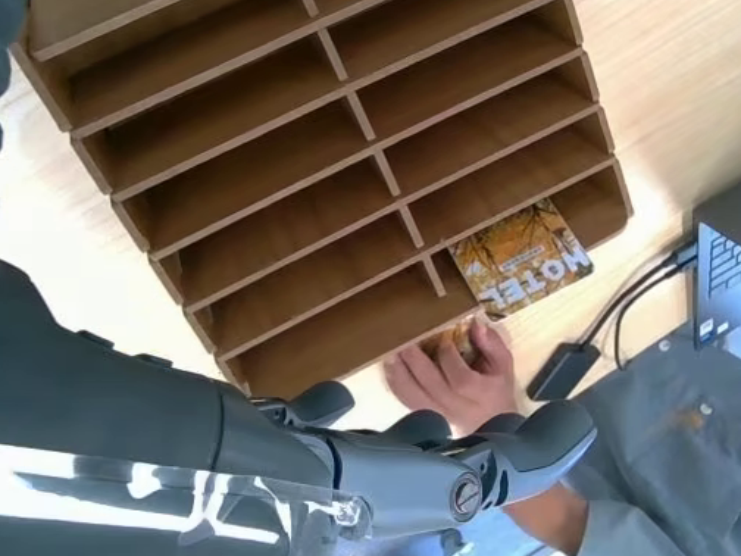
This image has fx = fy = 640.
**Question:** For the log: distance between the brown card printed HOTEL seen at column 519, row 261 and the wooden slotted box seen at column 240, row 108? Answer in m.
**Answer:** 0.141 m

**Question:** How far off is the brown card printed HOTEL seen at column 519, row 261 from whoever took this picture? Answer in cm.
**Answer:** 29.6 cm

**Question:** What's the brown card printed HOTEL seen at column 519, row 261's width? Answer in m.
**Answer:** 0.056 m

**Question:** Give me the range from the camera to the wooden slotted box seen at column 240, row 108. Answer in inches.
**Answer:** 10.3 in

